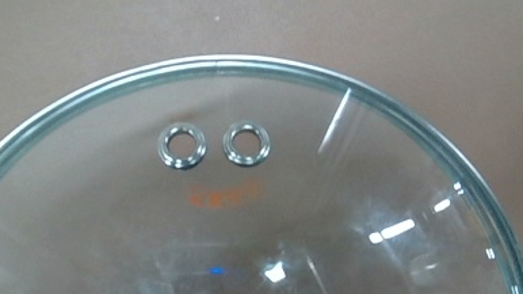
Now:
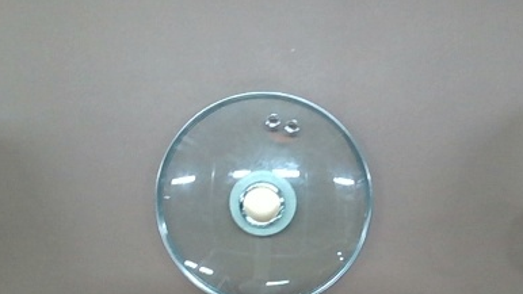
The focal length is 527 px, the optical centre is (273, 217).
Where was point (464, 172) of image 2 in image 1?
out of view
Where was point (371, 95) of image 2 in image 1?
[371, 43]
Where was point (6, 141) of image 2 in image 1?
out of view
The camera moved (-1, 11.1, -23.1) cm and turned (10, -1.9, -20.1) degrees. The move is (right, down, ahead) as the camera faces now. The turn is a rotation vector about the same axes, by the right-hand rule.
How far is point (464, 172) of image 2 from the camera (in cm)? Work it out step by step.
Match in image 1: out of view, so can't triangulate
Depth by eye ~ 58.3 cm
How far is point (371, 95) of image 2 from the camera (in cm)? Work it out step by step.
Match in image 1: (371, 43)
Lens distortion: small
With the camera's turn undone = (371, 43) rotated by (-10, 1.9, 20.1) degrees = (422, 183)
Parallax in y = 183 - 95 = 88 px
Pixels from centre = 183 - 217 = -34 px
Depth = (focal length * move down - pixels from centre * move ahead) / parallax = (527 * 11.1 - (-34) * (-23.1)) / 88 = (5849.7 - 785.4) / 88 = 5064.3 / 88 = 57.5 cm
